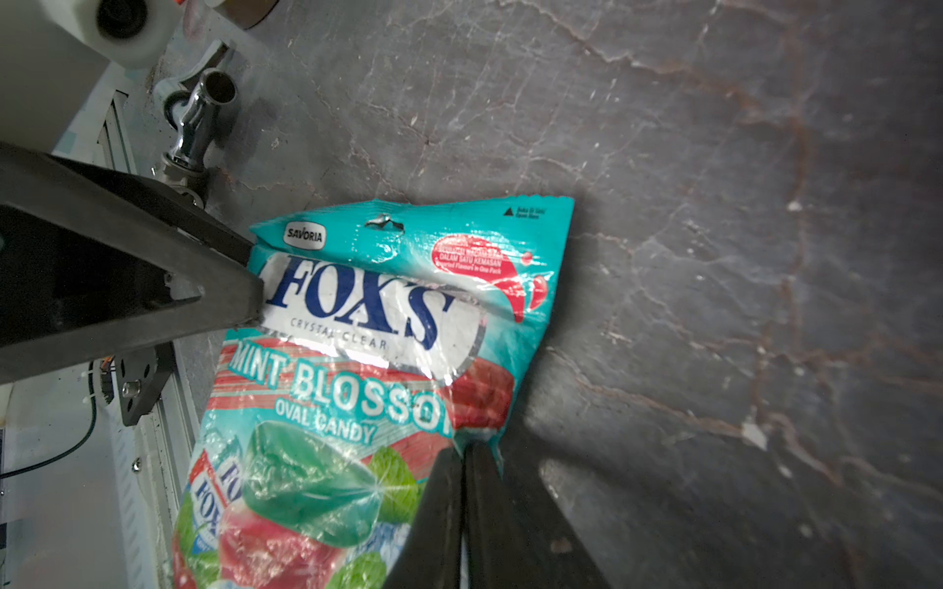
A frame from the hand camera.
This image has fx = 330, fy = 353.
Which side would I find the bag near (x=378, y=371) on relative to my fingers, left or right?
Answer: left
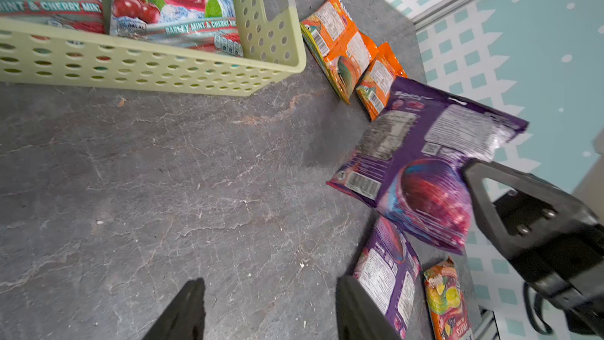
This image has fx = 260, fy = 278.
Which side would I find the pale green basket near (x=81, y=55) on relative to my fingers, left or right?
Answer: left
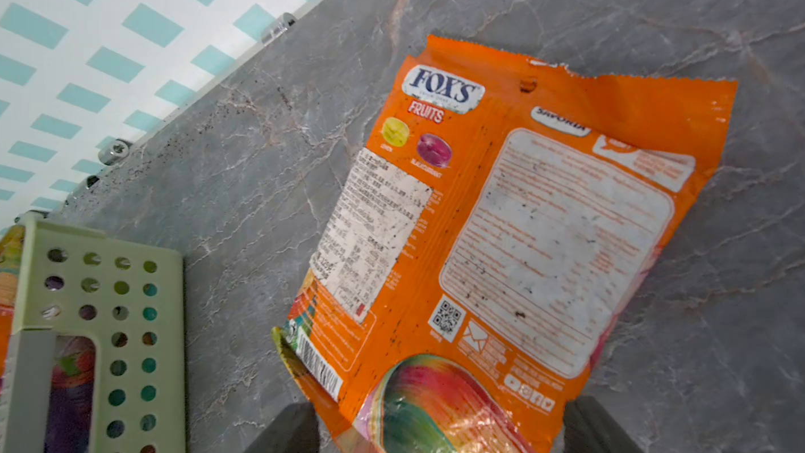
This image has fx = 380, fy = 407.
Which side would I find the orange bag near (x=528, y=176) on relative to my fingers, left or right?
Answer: right
